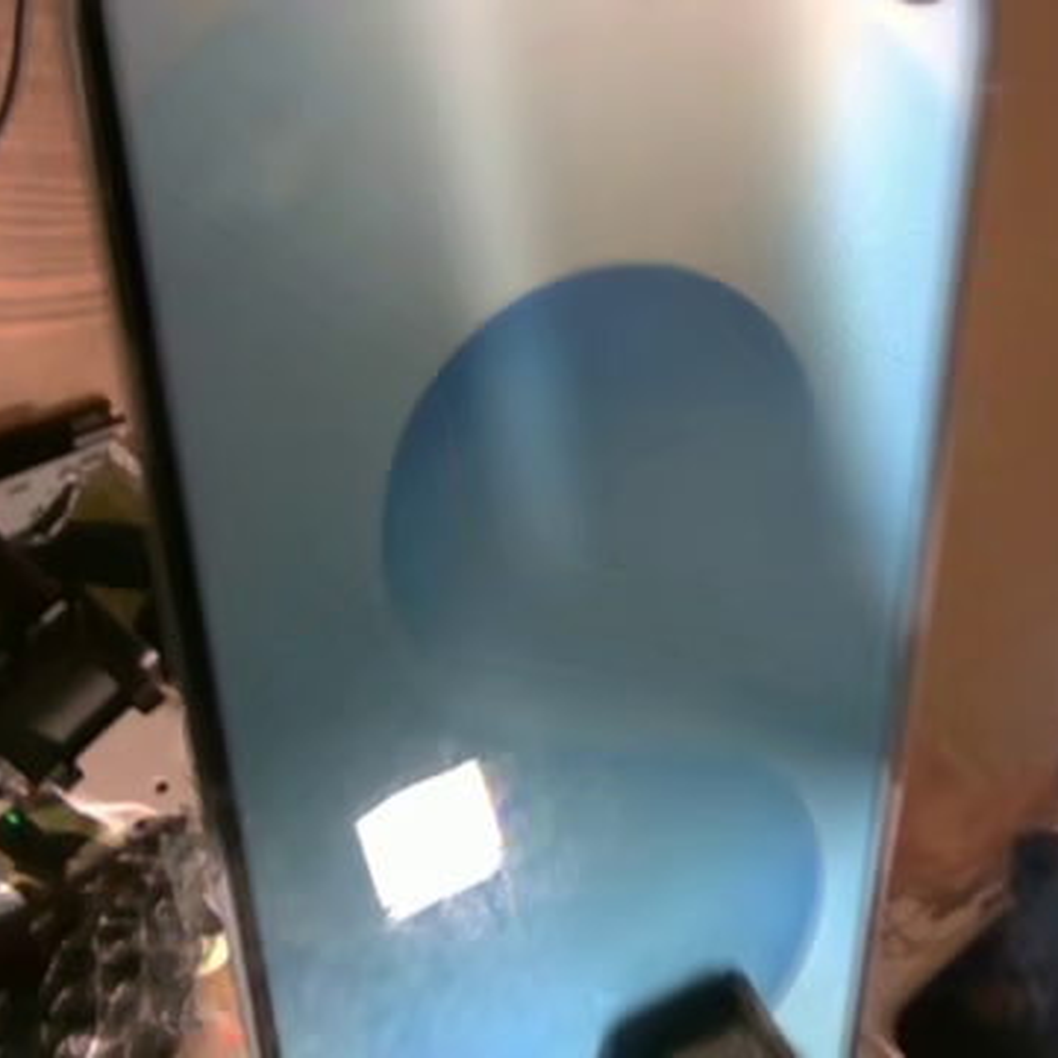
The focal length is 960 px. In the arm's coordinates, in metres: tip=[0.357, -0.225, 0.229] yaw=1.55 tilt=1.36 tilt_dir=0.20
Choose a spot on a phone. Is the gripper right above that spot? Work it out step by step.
Phone: at (539, 245)
Spot straight below the gripper: (531, 792)
Offset right in the image ≈ 0.039 m
Offset up in the image ≈ 0.009 m
Image right, in the arm's axes = (cos(yaw), sin(yaw)) = (cos(1.55), sin(1.55)) = (0.021, 1.000)
Image up, in the arm's axes = (-sin(yaw), cos(yaw)) = (-1.000, 0.021)
Move = offset right × image right + offset up × image up = 0.039 × (0.021, 1.000) + 0.009 × (-1.000, 0.021) = (-0.008, 0.039) m
New position = tip + move = (0.357, -0.225) + (-0.008, 0.039) = (0.349, -0.186) m
Length of the move = √((-0.008)² + 0.039²) = 0.040 m
Lined up (within 0.02 m)? 0.040 ≥ 0.02, so no
